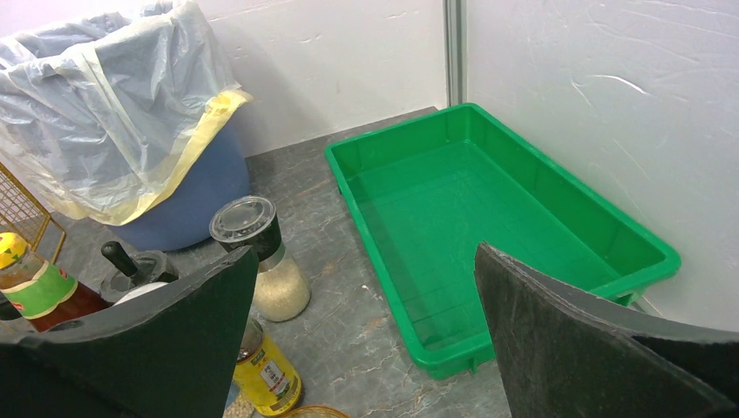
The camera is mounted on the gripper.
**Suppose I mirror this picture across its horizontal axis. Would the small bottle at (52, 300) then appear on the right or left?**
left

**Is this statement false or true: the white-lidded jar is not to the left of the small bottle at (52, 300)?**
true

